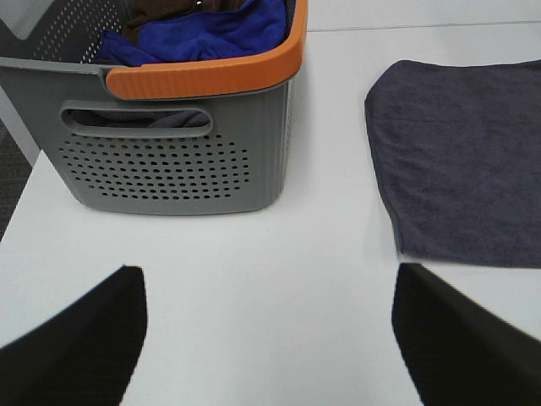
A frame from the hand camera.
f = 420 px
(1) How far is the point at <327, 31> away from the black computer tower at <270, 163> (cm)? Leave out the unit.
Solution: Not in the image.
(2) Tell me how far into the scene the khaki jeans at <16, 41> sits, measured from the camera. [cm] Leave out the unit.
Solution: Not in frame.
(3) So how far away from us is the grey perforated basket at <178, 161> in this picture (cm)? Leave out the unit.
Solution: 37.4
